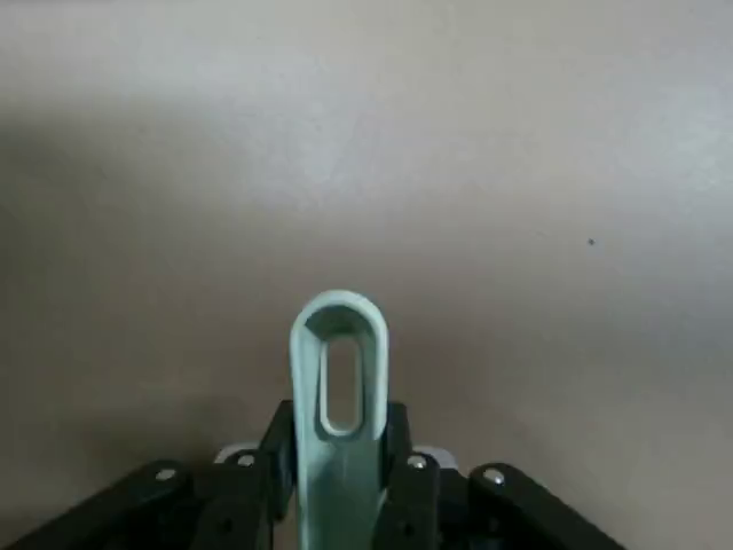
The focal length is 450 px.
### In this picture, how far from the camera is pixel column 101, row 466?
0.262 metres

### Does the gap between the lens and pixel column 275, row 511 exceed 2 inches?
yes

